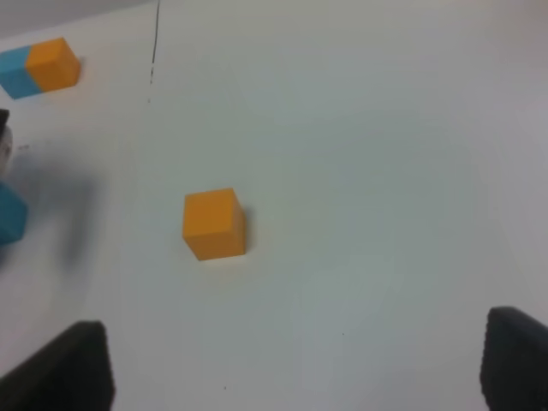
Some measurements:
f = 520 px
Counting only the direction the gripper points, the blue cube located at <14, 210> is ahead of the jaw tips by 286 millimeters.
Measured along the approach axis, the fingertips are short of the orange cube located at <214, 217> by 221 millimeters.
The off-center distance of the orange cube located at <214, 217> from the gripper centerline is 37 millimeters to the left.
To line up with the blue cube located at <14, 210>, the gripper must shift left.
